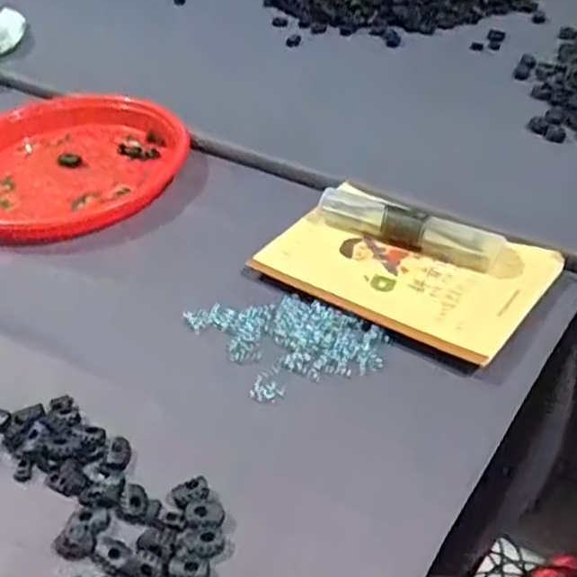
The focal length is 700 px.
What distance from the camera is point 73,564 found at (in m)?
0.39

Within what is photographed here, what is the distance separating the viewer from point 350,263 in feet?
1.90

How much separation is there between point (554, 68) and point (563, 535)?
1.790 feet

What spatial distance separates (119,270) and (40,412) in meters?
0.16

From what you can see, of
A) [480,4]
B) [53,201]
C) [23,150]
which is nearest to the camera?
[53,201]

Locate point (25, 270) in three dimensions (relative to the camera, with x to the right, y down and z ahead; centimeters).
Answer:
(-22.6, -1.6, 59.5)

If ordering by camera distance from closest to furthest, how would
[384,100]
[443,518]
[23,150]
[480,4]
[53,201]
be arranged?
1. [443,518]
2. [53,201]
3. [23,150]
4. [480,4]
5. [384,100]

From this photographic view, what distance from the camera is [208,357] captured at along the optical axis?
1.699 feet

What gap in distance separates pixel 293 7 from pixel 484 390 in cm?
78.9

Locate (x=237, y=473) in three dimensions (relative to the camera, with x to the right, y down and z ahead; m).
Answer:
(-0.036, 0.131, 0.493)

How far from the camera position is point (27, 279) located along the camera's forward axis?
585mm

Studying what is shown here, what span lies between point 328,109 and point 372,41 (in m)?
0.30

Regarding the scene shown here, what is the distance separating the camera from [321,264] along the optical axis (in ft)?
1.90

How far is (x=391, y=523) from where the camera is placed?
47.4cm

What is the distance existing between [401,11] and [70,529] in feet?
2.72

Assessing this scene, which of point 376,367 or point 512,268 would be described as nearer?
point 376,367

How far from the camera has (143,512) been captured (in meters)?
0.41

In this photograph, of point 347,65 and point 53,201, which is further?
point 347,65

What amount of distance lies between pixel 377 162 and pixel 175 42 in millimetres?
487

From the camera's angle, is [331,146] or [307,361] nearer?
[307,361]

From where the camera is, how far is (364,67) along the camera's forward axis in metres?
1.08

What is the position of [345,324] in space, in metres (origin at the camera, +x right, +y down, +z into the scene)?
(0.043, 0.027, 0.531)

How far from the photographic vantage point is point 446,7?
3.396 ft
